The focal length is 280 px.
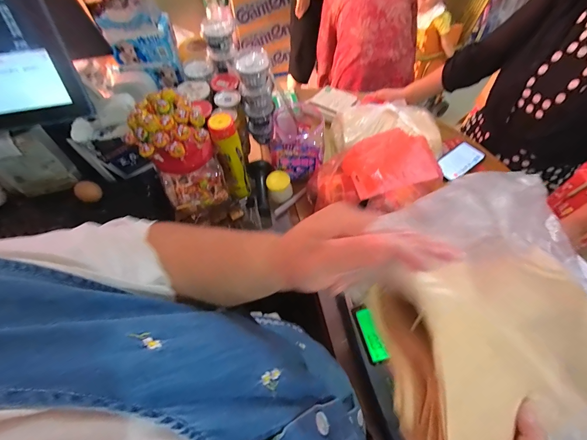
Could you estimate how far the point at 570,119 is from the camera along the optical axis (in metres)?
0.648

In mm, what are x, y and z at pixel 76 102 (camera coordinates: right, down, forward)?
(-323, -175, 425)

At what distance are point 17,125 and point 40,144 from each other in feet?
0.292

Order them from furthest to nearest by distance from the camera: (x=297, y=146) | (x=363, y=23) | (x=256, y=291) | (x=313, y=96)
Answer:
(x=363, y=23), (x=313, y=96), (x=297, y=146), (x=256, y=291)

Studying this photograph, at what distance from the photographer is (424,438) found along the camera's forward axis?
0.223 m

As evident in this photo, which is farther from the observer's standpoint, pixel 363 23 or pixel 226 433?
pixel 363 23

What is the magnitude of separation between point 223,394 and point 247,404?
0.026 m

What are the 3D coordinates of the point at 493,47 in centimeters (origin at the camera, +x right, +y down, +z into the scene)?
(53.3, -45.9, 73.6)

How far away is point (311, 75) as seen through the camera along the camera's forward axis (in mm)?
1949

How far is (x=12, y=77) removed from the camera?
393 mm

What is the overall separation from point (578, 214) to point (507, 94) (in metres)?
0.349

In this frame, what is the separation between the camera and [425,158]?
2.104 feet

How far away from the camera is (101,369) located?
16.7 cm

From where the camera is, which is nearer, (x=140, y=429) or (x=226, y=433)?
(x=140, y=429)

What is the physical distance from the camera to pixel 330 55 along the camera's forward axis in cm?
124.7

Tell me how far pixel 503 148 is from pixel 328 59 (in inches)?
32.73

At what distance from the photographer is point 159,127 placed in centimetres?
48.0

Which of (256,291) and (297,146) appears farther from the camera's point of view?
(297,146)

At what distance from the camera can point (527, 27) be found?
26.90 inches

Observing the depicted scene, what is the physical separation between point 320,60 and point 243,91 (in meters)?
0.774

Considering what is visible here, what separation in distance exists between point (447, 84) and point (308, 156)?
526mm

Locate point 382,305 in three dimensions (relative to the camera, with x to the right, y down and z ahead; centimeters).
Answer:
(8.2, 7.9, 25.8)

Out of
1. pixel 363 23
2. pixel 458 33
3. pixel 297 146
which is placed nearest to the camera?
pixel 297 146
